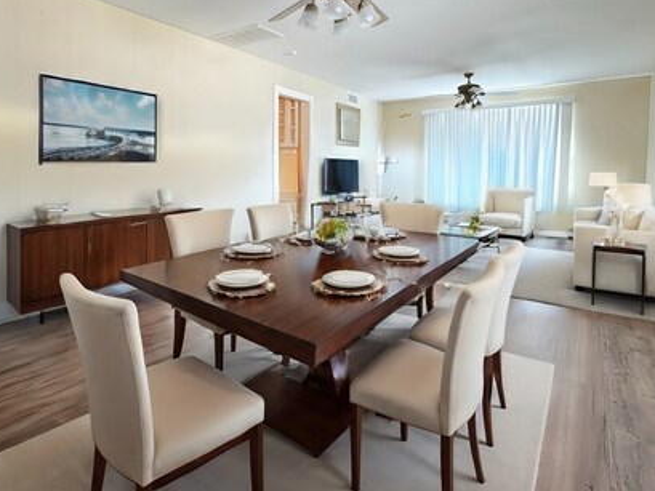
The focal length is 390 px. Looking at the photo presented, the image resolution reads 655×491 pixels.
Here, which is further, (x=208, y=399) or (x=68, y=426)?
(x=68, y=426)

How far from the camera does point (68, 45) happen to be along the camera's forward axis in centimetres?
304

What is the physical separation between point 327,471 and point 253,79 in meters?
4.64

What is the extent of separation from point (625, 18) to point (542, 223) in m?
4.13

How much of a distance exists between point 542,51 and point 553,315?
11.7 feet

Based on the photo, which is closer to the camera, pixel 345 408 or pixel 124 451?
pixel 124 451

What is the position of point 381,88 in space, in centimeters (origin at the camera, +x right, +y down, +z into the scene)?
(100, -303, 709)

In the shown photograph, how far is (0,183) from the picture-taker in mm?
2843

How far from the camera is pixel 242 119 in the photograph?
15.9ft

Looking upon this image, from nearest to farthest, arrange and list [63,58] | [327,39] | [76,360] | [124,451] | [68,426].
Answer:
[124,451] → [68,426] → [76,360] → [63,58] → [327,39]

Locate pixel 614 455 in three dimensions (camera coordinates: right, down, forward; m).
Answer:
(1.24, 0.89, 1.89)

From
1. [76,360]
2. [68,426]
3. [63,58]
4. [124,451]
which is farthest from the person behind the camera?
[63,58]

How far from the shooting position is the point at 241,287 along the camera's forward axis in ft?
5.02

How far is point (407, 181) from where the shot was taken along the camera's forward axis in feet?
28.6

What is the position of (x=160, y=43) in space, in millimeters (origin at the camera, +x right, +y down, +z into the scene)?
(-1750, -2125, 3728)

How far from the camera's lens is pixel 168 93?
12.8 feet

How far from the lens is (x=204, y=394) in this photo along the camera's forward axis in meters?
1.40

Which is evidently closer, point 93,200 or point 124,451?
point 124,451

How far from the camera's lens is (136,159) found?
3708 millimetres

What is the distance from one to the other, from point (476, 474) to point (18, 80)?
3.91 metres

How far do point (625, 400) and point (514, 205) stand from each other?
504 centimetres

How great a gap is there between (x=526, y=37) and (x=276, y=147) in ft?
11.2

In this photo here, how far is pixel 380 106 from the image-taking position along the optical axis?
27.7 feet
